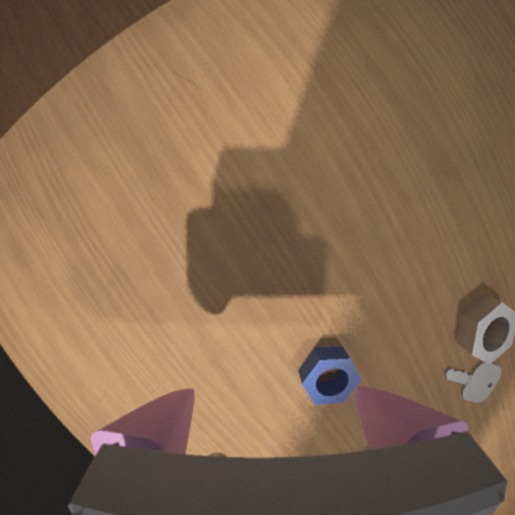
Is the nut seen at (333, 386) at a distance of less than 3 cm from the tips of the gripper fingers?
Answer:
No.
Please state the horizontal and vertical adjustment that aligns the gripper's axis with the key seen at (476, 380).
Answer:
12.9 cm to the right; 3.4 cm down.
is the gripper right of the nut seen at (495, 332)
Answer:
No.
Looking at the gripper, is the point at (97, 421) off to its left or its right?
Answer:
Left.
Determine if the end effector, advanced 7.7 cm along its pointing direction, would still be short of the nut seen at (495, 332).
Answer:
No.
